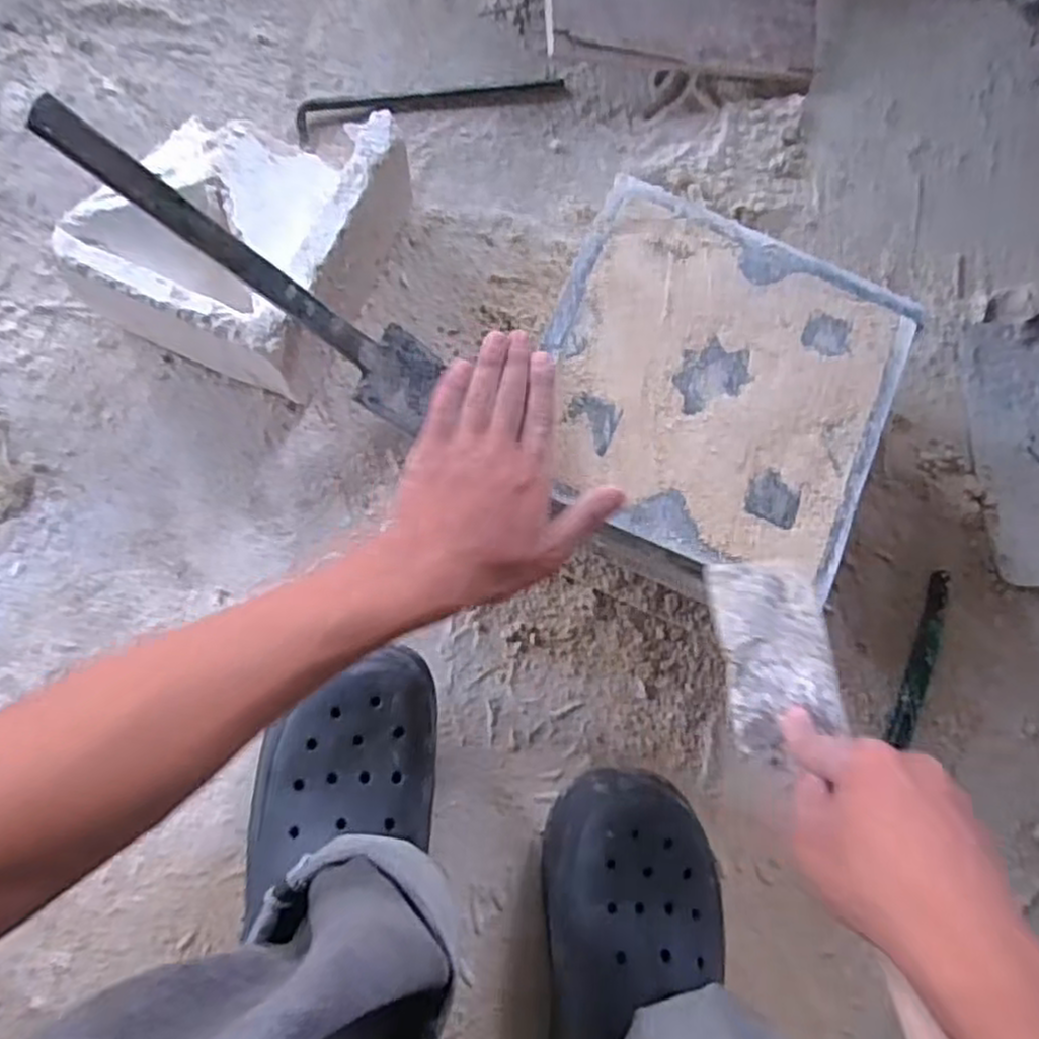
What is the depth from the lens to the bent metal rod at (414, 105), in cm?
63.9
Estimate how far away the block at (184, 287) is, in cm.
55.5
